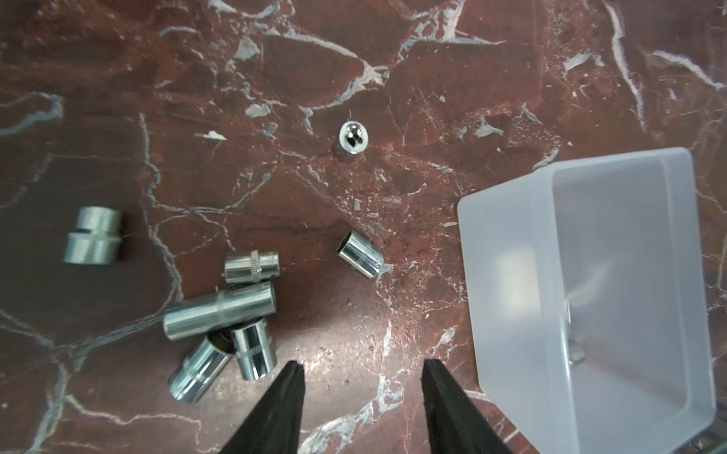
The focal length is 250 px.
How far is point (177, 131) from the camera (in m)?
0.131
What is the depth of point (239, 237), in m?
0.140
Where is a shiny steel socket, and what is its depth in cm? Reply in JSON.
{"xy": [216, 311], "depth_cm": 12.2}
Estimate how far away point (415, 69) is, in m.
0.172
